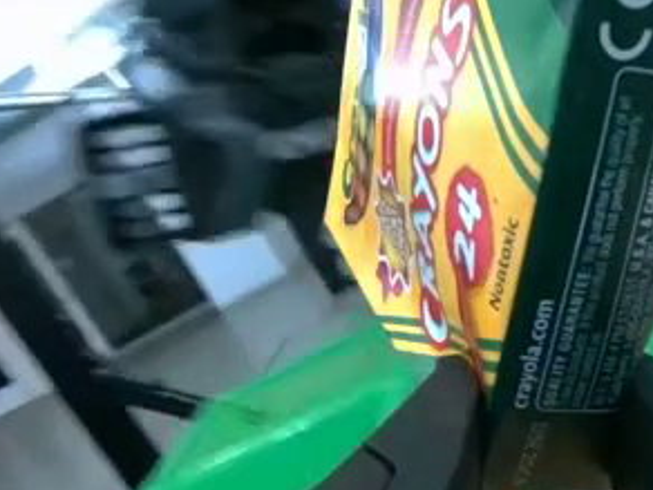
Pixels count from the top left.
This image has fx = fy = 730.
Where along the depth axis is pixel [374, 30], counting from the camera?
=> 5.2 inches
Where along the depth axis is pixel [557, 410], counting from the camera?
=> 3.5 inches
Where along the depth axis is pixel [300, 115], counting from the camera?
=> 12.6 inches
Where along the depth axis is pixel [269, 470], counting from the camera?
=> 14.4 inches
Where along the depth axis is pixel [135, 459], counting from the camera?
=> 28.8 inches
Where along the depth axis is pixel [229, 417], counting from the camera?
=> 18.3 inches
